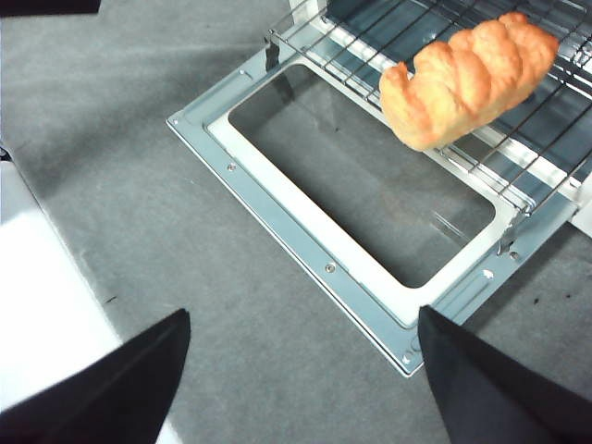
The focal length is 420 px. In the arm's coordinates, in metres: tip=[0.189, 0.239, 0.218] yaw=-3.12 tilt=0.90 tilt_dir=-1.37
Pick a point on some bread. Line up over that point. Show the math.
Bread: pixel (472, 78)
Going straight down, the gripper lands at: (361, 399)
Gap right in the image ≈ 0.083 m
Gap up in the image ≈ 0.158 m
Image right, in the arm's axes = (cos(yaw), sin(yaw)) = (cos(-3.12), sin(-3.12)) = (-1.000, -0.022)
Image up, in the arm's axes = (-sin(yaw), cos(yaw)) = (0.022, -1.000)
Move = gap right · image right + gap up · image up = 0.083 · (-1.000, -0.022) + 0.158 · (0.022, -1.000) = (-0.080, -0.160) m
Goal = tip + move = (0.189, 0.239) + (-0.080, -0.160) = (0.109, 0.079) m
Length of the move = √((-0.080)² + (-0.160)²) = 0.179 m
Lined up to begin with (within 0.02 m)? 0.179 ≥ 0.02, so no
